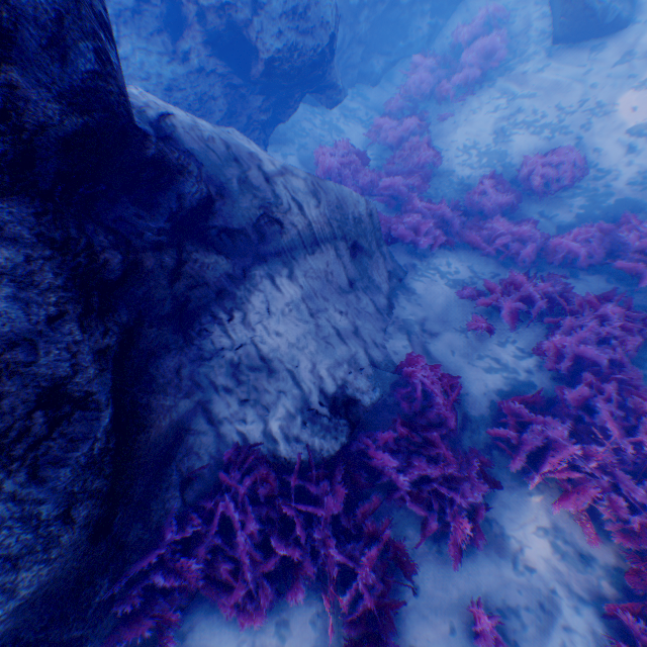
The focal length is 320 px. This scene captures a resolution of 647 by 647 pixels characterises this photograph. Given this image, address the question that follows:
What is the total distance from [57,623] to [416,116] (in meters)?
12.6

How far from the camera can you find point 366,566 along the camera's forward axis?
3354 mm

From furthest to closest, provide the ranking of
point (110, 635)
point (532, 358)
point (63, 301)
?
point (532, 358) → point (110, 635) → point (63, 301)

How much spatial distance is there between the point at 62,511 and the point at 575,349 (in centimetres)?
639

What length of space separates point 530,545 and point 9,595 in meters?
4.99

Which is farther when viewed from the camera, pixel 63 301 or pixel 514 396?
pixel 514 396

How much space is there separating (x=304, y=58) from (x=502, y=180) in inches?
223

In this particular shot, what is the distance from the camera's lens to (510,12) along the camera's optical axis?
405 inches

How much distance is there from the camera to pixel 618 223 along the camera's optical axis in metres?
6.64

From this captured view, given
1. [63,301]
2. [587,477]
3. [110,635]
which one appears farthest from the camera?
[587,477]

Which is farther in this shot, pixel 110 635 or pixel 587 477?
pixel 587 477

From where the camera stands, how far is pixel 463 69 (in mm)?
9953

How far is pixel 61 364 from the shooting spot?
247 cm

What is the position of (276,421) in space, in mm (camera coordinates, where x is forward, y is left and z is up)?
(4168, 606, -1257)

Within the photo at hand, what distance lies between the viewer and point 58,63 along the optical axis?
7.83ft

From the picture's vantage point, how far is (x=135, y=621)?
9.45 feet

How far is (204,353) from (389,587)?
337cm

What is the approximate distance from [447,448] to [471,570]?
4.44ft

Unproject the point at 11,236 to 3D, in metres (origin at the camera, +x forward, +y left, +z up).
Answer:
(2.38, 2.29, 0.64)

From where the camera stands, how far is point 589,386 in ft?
15.3

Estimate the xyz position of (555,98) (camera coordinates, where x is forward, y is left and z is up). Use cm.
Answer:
(851, -610, 592)

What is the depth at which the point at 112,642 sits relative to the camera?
9.00ft

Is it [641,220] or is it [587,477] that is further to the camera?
[641,220]
